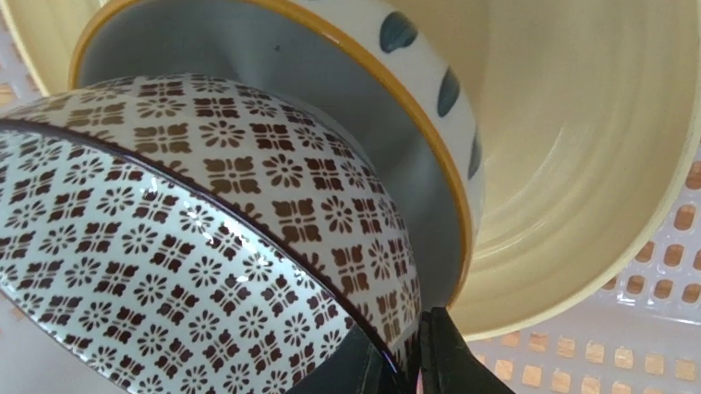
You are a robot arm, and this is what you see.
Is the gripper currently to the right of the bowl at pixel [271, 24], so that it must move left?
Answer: Yes.
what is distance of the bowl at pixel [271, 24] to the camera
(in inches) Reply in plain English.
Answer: In this image, the depth of the bowl at pixel [271, 24] is roughly 4.6 in.
